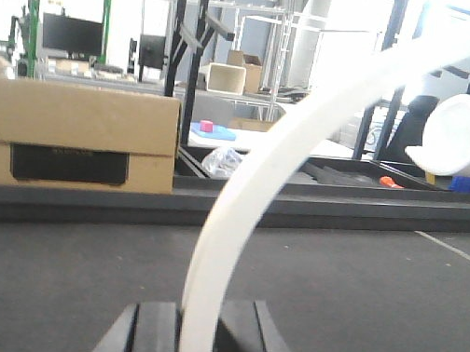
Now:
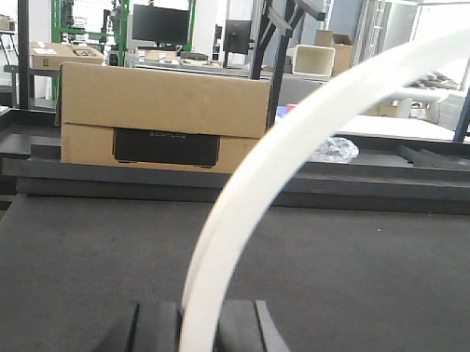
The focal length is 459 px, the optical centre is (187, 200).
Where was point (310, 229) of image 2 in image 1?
hidden
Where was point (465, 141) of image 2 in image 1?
[362, 158]
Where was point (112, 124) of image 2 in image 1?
[9, 139]
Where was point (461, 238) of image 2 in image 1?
[360, 253]
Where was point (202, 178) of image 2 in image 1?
[111, 198]
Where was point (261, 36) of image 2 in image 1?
[173, 53]
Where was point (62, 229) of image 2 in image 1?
out of view
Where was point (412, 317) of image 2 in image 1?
[319, 335]
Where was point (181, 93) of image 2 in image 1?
[87, 108]
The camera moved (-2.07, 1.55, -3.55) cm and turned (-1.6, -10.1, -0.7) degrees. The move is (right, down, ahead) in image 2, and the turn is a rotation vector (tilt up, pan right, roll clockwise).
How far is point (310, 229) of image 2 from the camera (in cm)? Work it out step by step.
Match in image 1: hidden, so can't triangulate
Estimated depth ≈ 98.6 cm
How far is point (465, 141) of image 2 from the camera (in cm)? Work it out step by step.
Match in image 1: (362, 158)
Lens distortion: small
Without the rotation = (362, 158) rotated by (1.6, 10.1, 0.7) degrees = (464, 143)
Parallax in y = 143 - 141 = 2 px, too small to triangulate
Estimated depth ≈ 205.2 cm
